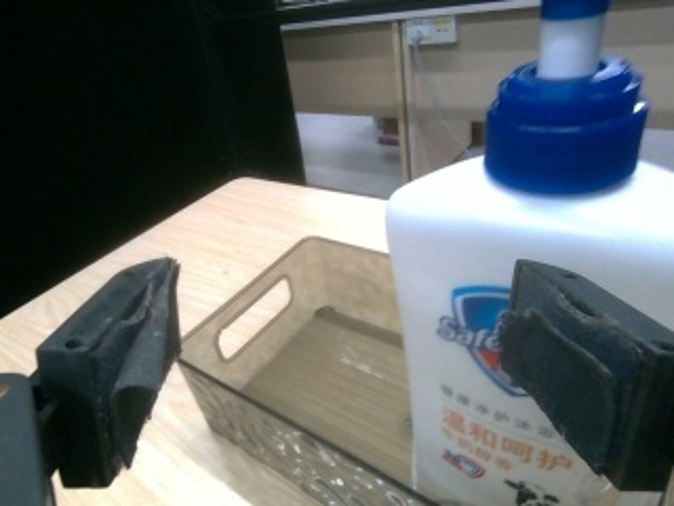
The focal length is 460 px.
At what distance from the camera does the bottle at pixel (x=466, y=251) appear in cm? Format: JSON
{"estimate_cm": 14}

Farther one, the spot at (x=331, y=36) or the spot at (x=464, y=477)? Format: JSON
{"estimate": "spot at (x=331, y=36)"}

The spot at (x=460, y=26) is how far from the camera in cm? Format: JSON
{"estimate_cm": 147}

Let me check the distance from the bottle at pixel (x=466, y=251) to the spot at (x=529, y=57). [cm] Format: JSON
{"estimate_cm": 150}

what is distance of the spot at (x=569, y=87) to the camera
[cm] Format: JSON
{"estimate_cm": 11}

Along the viewing direction, how far away is the spot at (x=529, y=57) in cm? Format: JSON
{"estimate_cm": 141}

